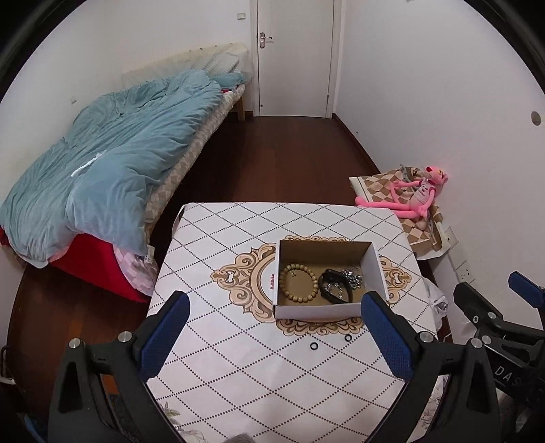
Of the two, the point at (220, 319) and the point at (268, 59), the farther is the point at (268, 59).
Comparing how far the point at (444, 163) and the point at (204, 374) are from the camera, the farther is the point at (444, 163).
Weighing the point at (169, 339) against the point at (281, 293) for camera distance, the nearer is the point at (169, 339).
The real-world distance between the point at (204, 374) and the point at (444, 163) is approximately 1085mm.
